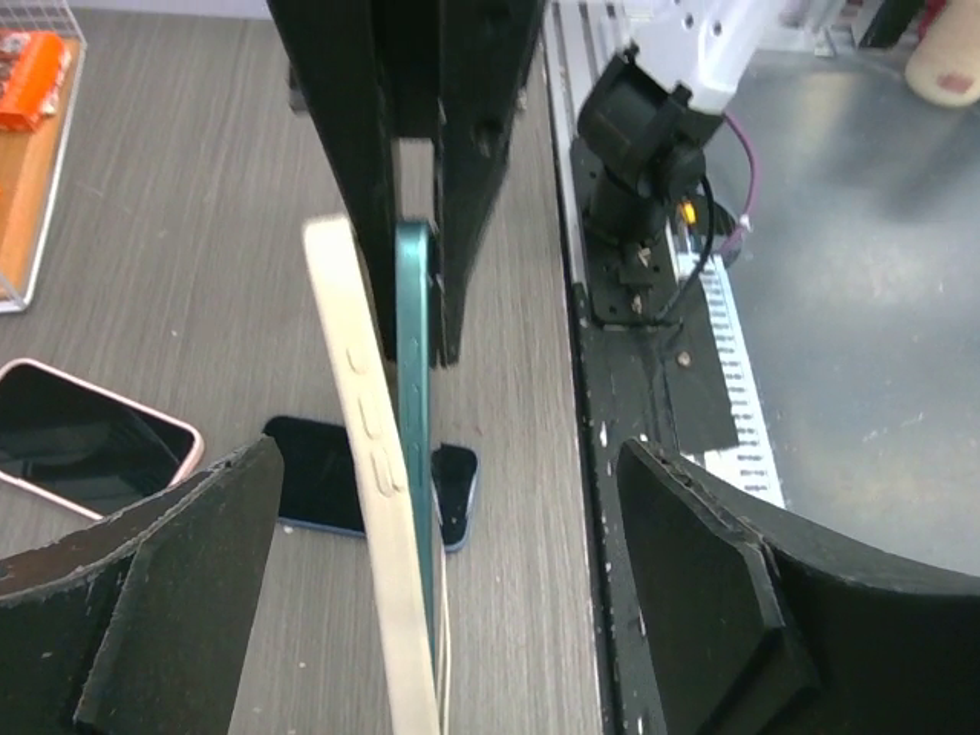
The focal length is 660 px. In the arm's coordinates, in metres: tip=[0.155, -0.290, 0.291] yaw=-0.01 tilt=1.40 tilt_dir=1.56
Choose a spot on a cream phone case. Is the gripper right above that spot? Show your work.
Cream phone case: at (329, 238)
Going straight down, the gripper lands at: (442, 638)
Offset right in the image ≈ -0.032 m
Offset up in the image ≈ 0.050 m
Image right, in the arm's axes = (cos(yaw), sin(yaw)) = (cos(-0.01), sin(-0.01)) = (1.000, -0.010)
Image up, in the arm's axes = (-sin(yaw), cos(yaw)) = (0.010, 1.000)
Move = offset right × image right + offset up × image up = -0.032 × (1.000, -0.010) + 0.050 × (0.010, 1.000) = (-0.032, 0.050) m
Target = tip + move = (0.155, -0.290) + (-0.032, 0.050) = (0.123, -0.240) m
Distance to move = √((-0.032)² + 0.050²) = 0.059 m
Lined up (within 0.02 m)? 0.059 ≥ 0.02, so no
